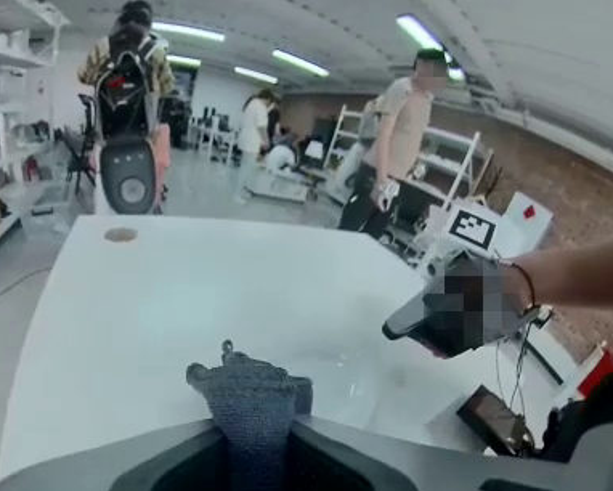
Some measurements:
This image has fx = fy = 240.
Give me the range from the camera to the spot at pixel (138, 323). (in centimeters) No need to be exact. 22
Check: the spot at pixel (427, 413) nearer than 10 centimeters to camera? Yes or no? no
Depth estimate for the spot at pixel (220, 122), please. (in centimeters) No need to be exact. 542
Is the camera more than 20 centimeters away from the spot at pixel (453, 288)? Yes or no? yes
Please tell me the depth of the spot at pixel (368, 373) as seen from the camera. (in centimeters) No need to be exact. 30
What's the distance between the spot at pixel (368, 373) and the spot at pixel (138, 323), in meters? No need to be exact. 0.30
